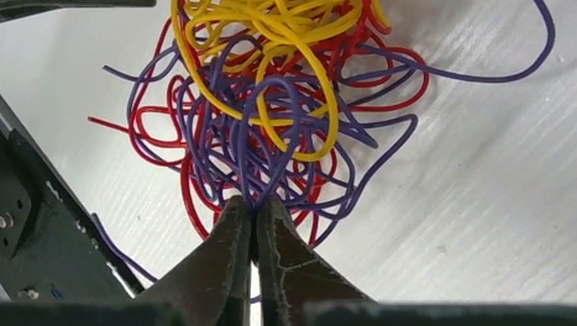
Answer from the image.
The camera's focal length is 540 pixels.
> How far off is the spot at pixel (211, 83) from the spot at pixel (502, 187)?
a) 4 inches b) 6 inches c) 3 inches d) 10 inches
a) 4 inches
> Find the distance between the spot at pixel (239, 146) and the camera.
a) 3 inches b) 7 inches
b) 7 inches
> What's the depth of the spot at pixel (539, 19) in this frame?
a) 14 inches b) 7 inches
b) 7 inches
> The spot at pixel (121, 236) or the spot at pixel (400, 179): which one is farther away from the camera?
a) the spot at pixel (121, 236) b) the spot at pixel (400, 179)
a) the spot at pixel (121, 236)
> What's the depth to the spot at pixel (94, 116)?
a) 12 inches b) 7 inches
a) 12 inches
